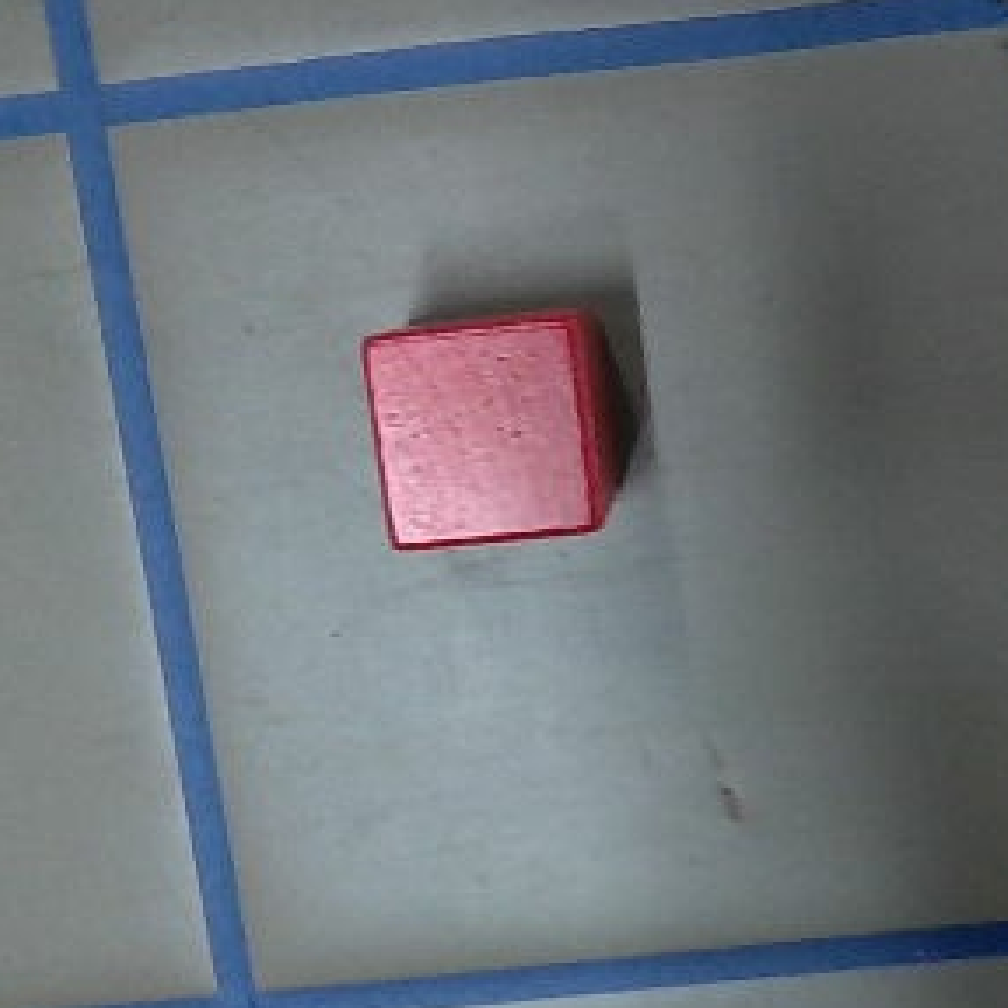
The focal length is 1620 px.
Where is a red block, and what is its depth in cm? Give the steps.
Location: (495, 411)
Opposite edges: (484, 318), (510, 537)
Size in the image = √((510 - 484)² + (537 - 318)²) = 221 px
Physical size ≈ 4.9 cm
Distance from the camera = focal length · physical size / size in the image = 1620 · 4.9 / 221 = 35.9 cm
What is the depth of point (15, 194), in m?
0.399
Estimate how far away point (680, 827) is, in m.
0.428
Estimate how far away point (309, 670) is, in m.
0.421
